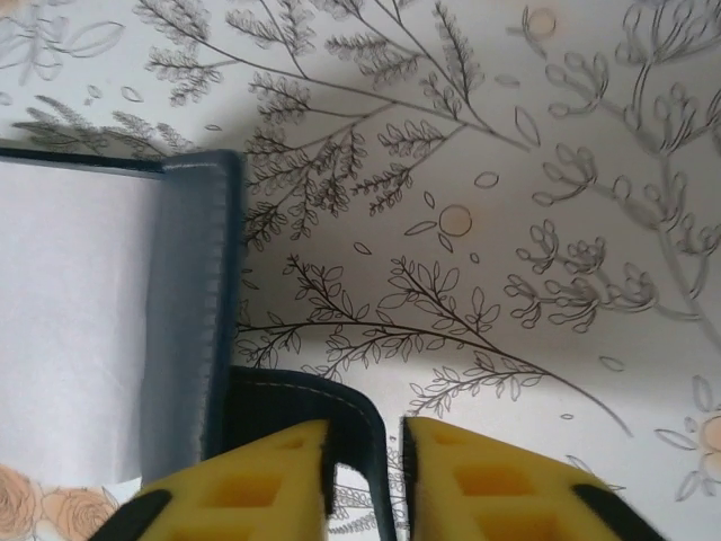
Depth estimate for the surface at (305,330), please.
13.7 cm or so.
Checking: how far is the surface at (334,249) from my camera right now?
It's roughly 13.1 cm from the lens.
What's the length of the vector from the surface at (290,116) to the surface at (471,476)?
I'd say 10.4 cm.
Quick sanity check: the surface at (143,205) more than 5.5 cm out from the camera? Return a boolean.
True
